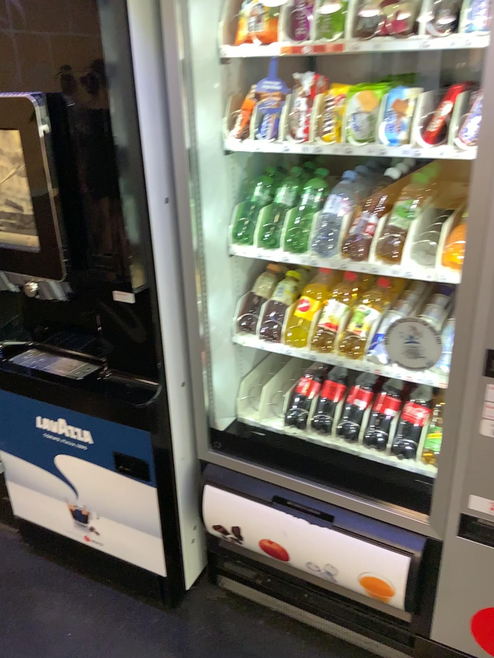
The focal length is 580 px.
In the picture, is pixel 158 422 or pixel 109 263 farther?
pixel 158 422

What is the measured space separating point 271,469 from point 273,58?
3.66 feet

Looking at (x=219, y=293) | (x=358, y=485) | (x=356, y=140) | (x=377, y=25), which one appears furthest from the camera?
(x=219, y=293)

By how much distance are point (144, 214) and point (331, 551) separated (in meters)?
0.96

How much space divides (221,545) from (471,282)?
1114 mm

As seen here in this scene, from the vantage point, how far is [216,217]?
1540 mm

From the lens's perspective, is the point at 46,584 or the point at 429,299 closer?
the point at 429,299

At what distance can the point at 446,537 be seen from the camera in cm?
139

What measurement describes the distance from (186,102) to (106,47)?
0.20 m

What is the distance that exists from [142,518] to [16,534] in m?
0.72

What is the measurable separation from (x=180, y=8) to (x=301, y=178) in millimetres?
528

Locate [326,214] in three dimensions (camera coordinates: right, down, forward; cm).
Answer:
(20, -29, 148)

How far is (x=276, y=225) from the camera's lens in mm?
1536

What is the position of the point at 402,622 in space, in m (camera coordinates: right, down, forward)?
(0.42, 0.79, 1.59)

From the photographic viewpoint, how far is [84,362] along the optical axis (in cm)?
170

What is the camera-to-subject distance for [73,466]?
1.77 m

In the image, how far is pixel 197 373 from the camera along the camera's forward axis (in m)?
1.63

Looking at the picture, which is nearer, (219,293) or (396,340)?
(396,340)

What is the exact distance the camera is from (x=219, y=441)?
167 cm

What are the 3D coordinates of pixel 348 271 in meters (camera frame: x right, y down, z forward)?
(0.28, -0.16, 1.59)

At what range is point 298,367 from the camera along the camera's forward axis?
1.93m

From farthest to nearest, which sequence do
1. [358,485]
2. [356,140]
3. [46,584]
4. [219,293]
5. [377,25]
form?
[46,584]
[219,293]
[358,485]
[356,140]
[377,25]

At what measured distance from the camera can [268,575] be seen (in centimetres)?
179
